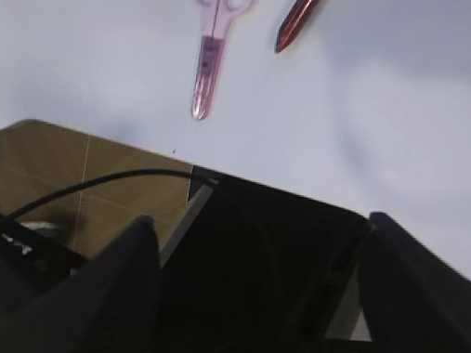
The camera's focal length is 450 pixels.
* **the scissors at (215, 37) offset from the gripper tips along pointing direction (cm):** 25.6
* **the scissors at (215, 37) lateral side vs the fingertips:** left
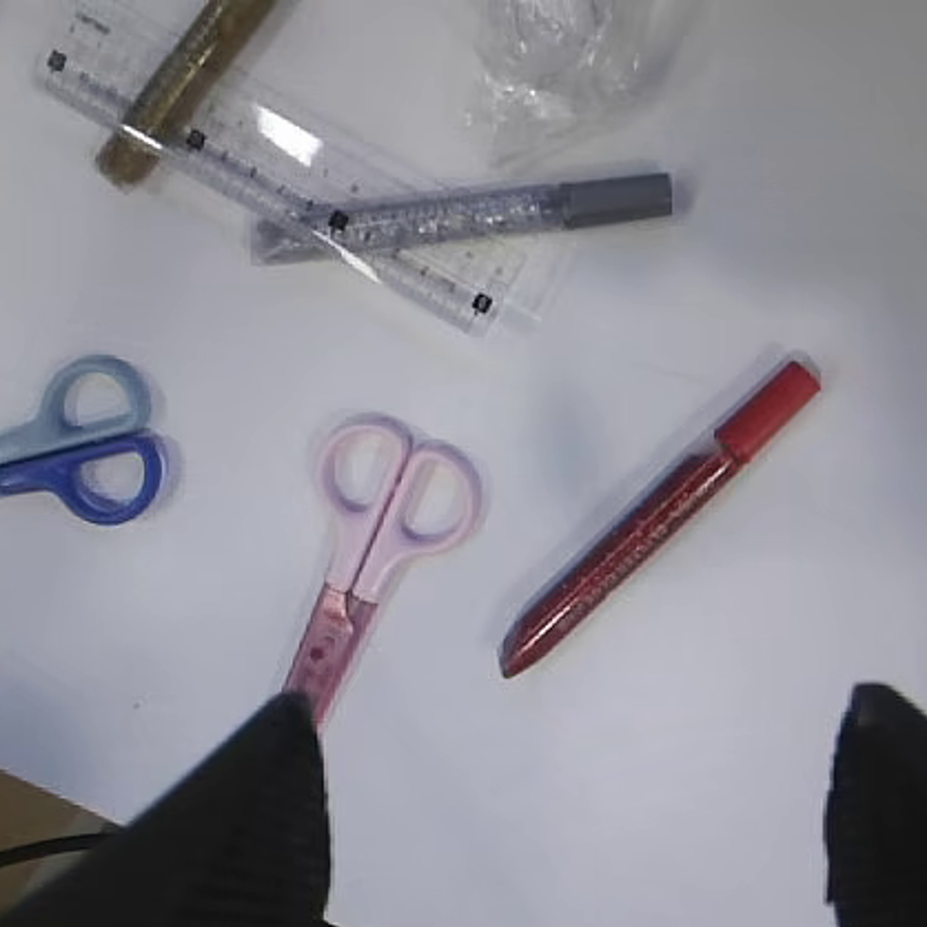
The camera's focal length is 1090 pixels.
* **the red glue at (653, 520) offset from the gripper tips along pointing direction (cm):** 19.2
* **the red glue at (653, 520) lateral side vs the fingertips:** right
